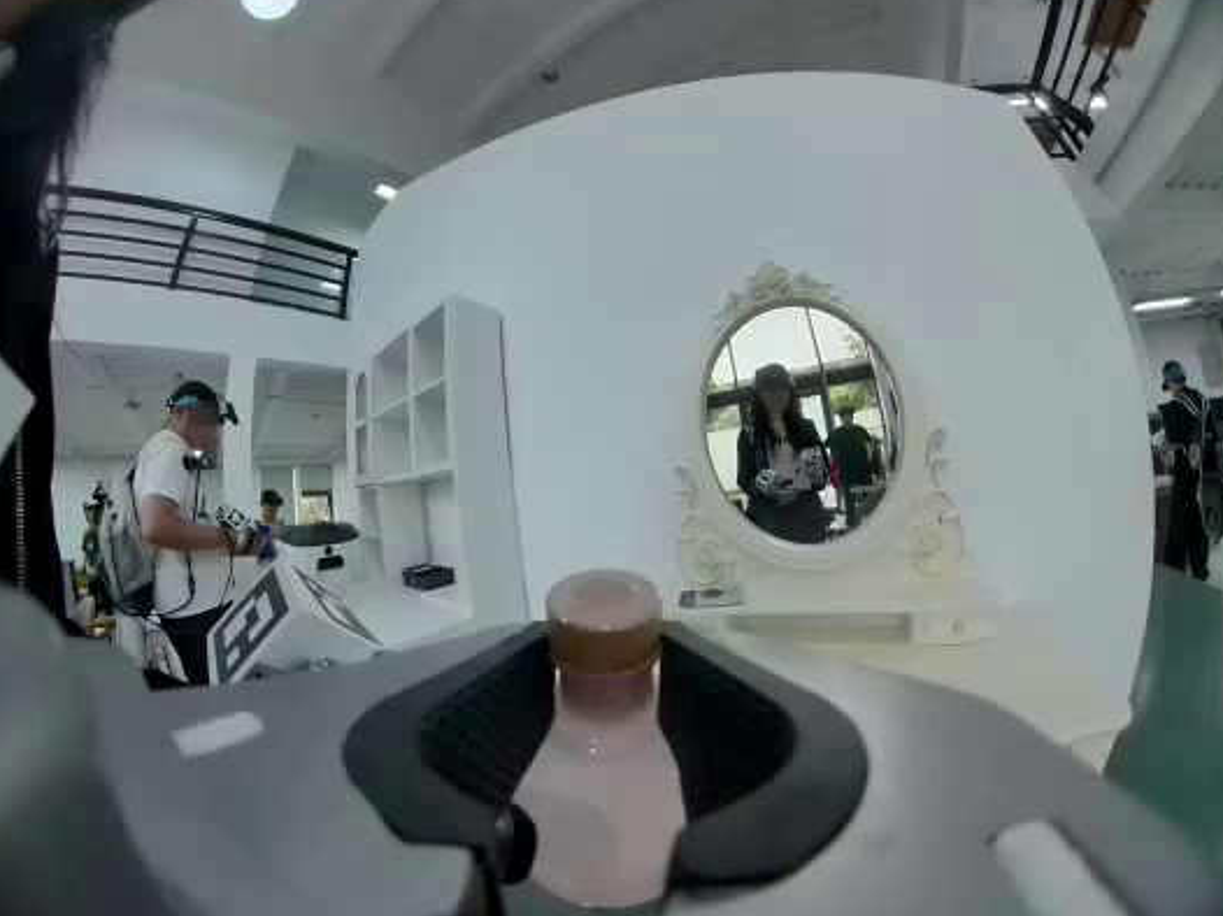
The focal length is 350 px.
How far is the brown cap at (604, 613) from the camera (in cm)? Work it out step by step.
Physical span: about 3.1 cm
Endpoints: (604, 570), (604, 673)
Span in pixels = 673 - 570 = 103 px
Depth = focal length * physical span / span in pixels = 350 * 3.1 / 103 = 10.5 cm
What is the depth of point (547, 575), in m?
1.192
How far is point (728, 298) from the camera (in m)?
0.788
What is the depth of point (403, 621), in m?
1.024
